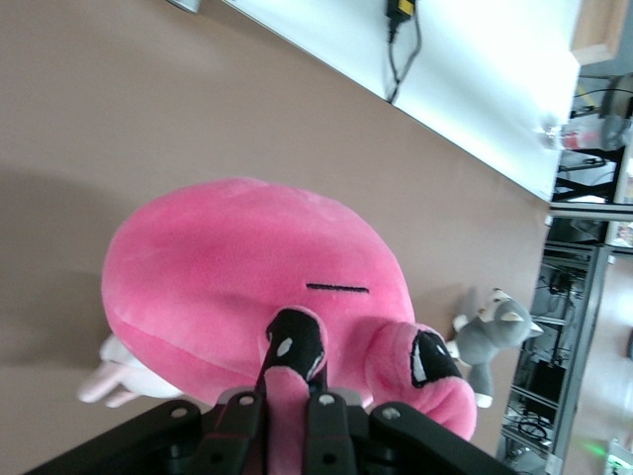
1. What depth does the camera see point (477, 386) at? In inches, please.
~36.0 in
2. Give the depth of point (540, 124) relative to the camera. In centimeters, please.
~109.7 cm
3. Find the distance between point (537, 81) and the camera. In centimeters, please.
~106.1 cm
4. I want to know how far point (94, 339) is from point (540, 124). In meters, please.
~1.202 m
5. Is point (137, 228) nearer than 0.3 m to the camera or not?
Yes
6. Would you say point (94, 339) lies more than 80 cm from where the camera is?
No
